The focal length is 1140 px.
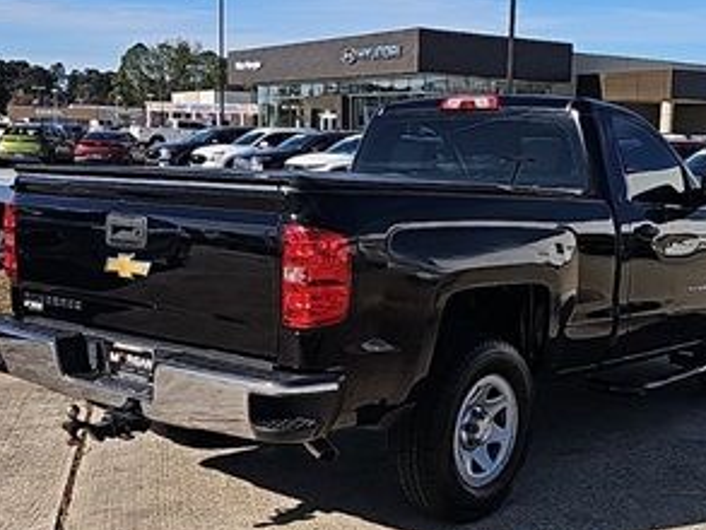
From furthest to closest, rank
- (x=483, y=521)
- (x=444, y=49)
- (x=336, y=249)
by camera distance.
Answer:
(x=444, y=49) → (x=483, y=521) → (x=336, y=249)

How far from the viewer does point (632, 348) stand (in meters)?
6.11

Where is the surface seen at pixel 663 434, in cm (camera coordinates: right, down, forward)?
(177, 97, 640)

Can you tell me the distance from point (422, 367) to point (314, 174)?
0.90 m

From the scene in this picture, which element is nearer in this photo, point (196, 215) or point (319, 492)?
point (196, 215)

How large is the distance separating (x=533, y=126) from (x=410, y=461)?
84.0 inches

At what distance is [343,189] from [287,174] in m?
0.21

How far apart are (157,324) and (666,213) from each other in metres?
2.98

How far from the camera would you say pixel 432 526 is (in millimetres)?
4920

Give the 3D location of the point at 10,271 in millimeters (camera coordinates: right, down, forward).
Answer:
(-1608, 28, 5528)

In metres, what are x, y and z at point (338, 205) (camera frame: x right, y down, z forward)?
(-0.05, -0.22, 4.25)

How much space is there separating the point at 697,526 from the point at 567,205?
62.6 inches

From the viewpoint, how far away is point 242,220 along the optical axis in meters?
4.34

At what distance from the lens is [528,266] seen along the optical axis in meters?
5.10

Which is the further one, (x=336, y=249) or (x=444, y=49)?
(x=444, y=49)

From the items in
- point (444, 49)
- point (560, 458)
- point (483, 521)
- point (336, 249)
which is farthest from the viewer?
point (444, 49)

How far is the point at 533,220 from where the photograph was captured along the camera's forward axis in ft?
16.9

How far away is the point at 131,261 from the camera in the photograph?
4.83 meters

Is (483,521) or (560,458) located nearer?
(483,521)

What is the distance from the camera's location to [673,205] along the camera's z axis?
20.9ft

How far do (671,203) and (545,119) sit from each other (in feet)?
3.15

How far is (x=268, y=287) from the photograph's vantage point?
4269 millimetres

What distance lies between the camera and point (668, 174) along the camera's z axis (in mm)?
6424
